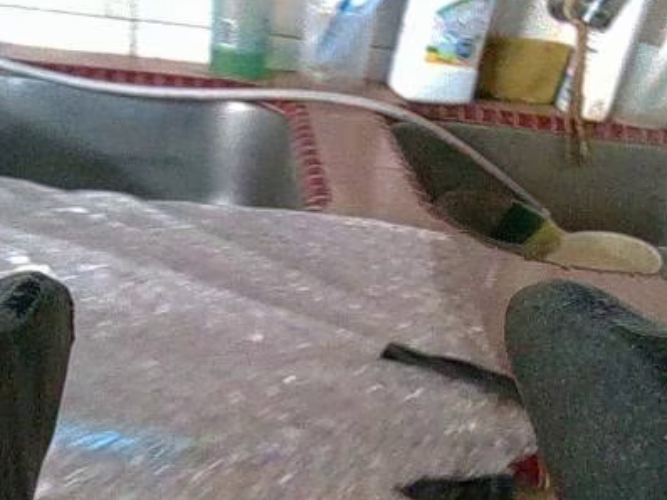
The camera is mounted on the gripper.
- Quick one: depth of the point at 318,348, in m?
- 0.274 meters
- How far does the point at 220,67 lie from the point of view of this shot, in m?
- 0.694 meters
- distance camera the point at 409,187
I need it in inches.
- 19.8 inches
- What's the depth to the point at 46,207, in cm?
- 33.1 centimeters
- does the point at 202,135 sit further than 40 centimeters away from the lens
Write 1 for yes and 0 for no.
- 1
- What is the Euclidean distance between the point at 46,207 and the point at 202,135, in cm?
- 35.9 centimeters
